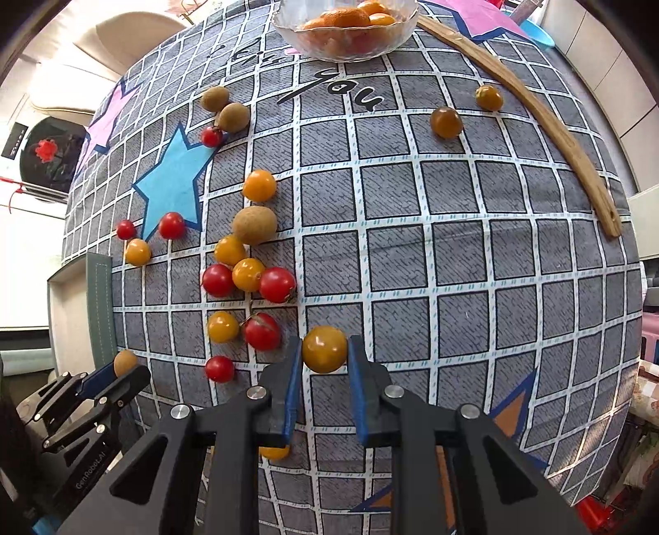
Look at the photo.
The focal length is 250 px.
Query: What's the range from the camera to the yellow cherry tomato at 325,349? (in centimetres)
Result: 11.1 centimetres
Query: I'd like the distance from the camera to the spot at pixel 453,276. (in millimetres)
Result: 136 millimetres
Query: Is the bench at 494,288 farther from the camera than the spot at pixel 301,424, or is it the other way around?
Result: the spot at pixel 301,424
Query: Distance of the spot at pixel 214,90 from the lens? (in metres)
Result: 0.163 metres
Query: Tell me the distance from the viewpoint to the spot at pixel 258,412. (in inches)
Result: 2.7 inches
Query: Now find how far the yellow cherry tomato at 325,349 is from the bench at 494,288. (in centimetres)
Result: 10.8 centimetres
